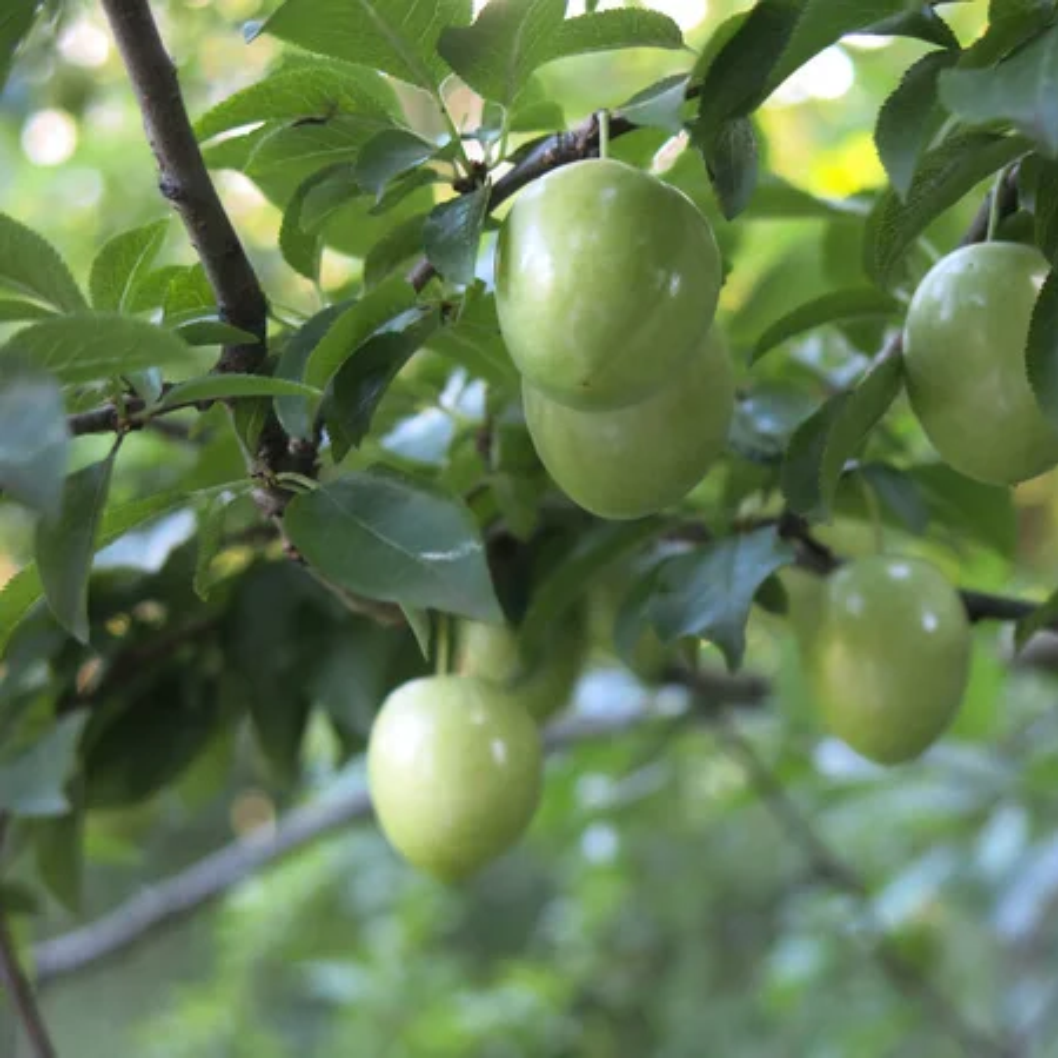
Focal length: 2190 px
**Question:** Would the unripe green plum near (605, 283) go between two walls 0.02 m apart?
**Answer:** no

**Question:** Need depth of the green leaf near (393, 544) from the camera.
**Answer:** ~0.351 m

